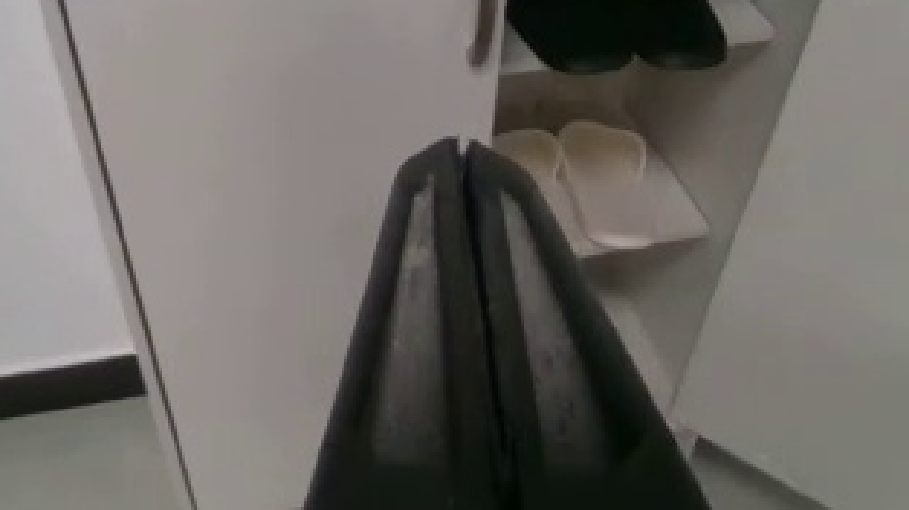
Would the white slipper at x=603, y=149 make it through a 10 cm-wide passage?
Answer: Yes
